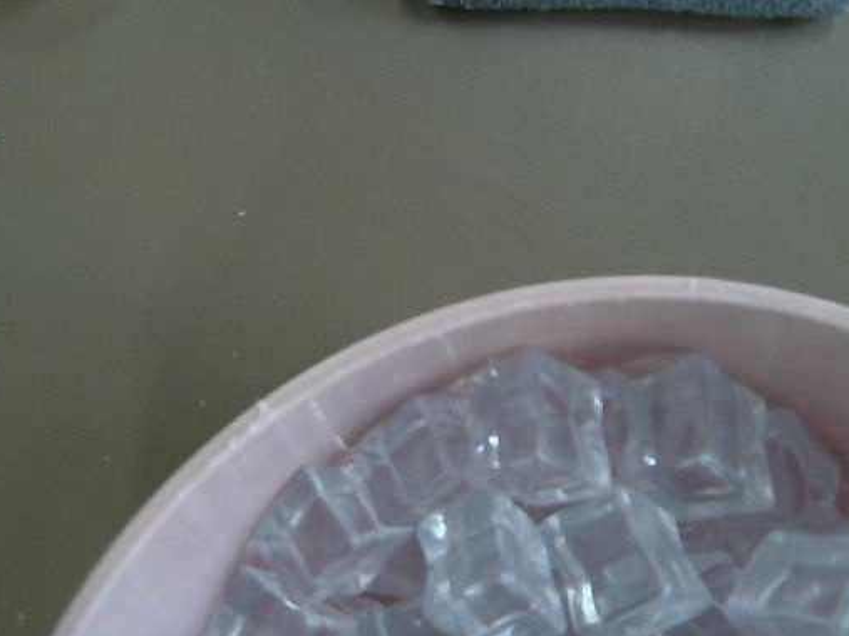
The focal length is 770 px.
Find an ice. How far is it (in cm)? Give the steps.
Position in the image: (491, 589)
Opposite edges: (426, 590), (548, 558)
Size in pixels = sqrt((548 - 426)**2 + (590 - 558)**2) = 126 px
True size ~ 2.5 cm
Distance = focal length * true size / size in pixels = 770 * 2.5 / 126 = 15.3 cm
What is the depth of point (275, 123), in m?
0.225
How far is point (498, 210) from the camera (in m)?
0.222
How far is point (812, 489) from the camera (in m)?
0.150
